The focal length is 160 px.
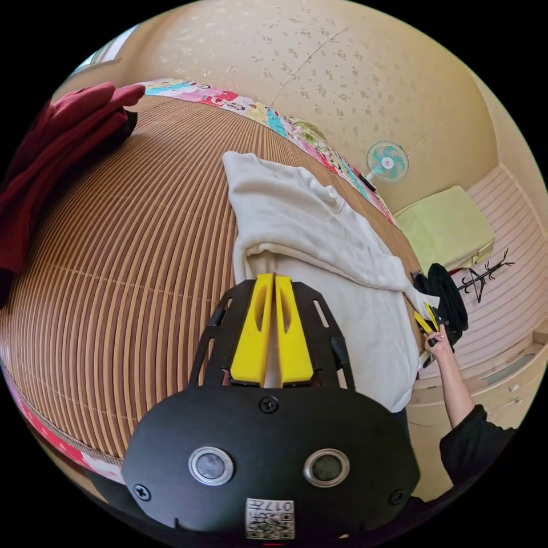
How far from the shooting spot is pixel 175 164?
0.180m

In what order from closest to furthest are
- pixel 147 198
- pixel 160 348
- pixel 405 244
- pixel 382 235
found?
pixel 160 348, pixel 147 198, pixel 382 235, pixel 405 244

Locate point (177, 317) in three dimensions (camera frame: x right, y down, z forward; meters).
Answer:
(-0.083, 0.032, 0.119)

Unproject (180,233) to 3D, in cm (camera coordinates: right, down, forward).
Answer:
(-10.1, -4.8, 15.0)

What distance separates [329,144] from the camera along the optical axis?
109.2cm

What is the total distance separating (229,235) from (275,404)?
0.178 meters

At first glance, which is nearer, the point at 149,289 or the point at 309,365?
the point at 309,365

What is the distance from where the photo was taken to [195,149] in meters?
0.216

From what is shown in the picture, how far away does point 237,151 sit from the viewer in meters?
0.283

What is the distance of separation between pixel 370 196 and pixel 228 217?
1172mm

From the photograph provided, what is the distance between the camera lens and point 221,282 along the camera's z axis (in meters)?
0.156

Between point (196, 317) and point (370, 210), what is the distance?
35.20 inches

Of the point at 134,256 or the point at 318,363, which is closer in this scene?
the point at 318,363

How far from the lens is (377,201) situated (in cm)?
103.9

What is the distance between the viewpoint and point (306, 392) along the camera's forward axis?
0.163 feet

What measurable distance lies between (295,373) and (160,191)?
0.231m

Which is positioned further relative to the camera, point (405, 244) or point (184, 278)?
point (405, 244)

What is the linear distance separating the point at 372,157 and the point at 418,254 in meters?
1.266

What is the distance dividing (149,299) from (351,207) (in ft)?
2.120

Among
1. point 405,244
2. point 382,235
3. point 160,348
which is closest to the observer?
point 160,348

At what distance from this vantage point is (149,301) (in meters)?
0.110

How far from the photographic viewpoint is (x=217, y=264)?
161 mm

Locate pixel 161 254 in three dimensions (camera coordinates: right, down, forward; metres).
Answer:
(-0.110, -0.023, 0.130)
